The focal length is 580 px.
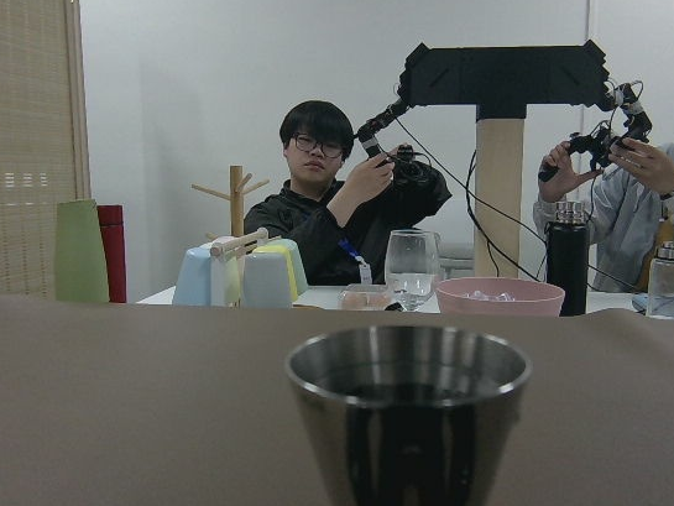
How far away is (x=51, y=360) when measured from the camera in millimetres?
531

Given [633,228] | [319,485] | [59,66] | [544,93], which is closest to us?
[319,485]

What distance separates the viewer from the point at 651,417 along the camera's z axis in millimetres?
397

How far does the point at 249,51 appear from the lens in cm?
255.6

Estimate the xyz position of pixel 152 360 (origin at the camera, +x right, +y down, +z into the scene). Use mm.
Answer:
(-169, 99, 534)

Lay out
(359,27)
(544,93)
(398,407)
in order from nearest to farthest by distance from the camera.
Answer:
1. (398,407)
2. (544,93)
3. (359,27)

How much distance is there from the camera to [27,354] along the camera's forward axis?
1.812 ft

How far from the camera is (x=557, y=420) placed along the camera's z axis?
396 millimetres

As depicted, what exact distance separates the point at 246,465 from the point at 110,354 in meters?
0.268

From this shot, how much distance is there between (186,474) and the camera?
33.0cm

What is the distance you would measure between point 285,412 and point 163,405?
0.301ft

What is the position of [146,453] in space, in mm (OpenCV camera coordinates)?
(-116, 123, 356)

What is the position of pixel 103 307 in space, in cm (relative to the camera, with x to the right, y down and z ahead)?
(-29.6, 6.9, 74.1)

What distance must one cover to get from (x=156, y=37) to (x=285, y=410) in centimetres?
254.4

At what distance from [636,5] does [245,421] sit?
2618 mm

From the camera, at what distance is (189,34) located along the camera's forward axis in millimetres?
2574

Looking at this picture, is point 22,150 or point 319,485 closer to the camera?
point 319,485

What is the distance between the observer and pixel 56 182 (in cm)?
179.6

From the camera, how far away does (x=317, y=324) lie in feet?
2.147

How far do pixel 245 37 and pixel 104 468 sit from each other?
247.2 centimetres

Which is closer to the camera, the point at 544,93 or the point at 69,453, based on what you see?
the point at 69,453

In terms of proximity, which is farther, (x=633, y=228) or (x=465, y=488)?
(x=633, y=228)

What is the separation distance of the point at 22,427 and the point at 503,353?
1.082 feet
